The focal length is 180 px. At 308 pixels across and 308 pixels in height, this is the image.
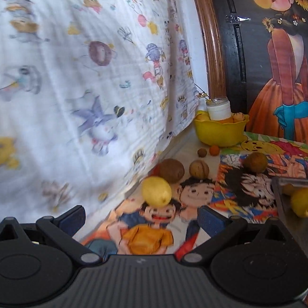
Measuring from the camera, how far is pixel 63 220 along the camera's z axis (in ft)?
0.31

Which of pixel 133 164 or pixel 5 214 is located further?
pixel 133 164

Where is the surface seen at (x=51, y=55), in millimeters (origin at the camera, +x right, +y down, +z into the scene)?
(-97, -98, 130)

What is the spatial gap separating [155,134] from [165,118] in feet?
0.18

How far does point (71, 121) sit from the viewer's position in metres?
0.16

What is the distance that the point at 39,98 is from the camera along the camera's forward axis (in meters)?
0.13

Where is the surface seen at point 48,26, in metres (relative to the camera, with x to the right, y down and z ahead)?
(-0.103, -0.133, 0.119)

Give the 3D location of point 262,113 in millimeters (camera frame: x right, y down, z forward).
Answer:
(588, -226, 804)

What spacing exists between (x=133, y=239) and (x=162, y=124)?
8.39 inches

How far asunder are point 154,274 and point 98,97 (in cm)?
18.0

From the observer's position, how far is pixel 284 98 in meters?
0.71

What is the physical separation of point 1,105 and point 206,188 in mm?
381

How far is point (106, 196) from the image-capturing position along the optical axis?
21.1cm

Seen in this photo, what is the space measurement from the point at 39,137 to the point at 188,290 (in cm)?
15.8

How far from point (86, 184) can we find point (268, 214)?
31.5 centimetres

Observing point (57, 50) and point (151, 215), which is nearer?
point (57, 50)

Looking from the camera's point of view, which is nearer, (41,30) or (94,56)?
(41,30)

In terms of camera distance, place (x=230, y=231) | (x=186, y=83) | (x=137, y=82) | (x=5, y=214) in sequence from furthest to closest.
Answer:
(x=186, y=83)
(x=137, y=82)
(x=5, y=214)
(x=230, y=231)

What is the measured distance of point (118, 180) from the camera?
22.1 centimetres

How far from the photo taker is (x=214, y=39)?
57.7 cm

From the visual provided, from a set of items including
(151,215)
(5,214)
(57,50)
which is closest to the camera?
(5,214)

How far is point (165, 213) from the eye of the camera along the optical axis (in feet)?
1.01

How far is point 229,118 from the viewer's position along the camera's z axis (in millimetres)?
544
